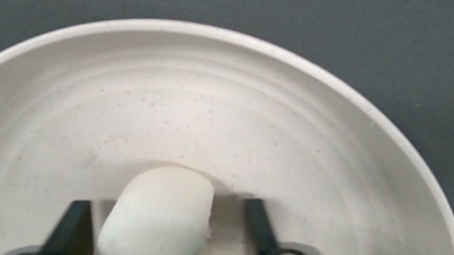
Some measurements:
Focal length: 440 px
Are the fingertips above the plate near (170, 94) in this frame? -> No.
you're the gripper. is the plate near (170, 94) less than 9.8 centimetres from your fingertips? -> yes
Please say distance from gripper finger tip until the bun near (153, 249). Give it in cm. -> The gap is 3.7 centimetres.
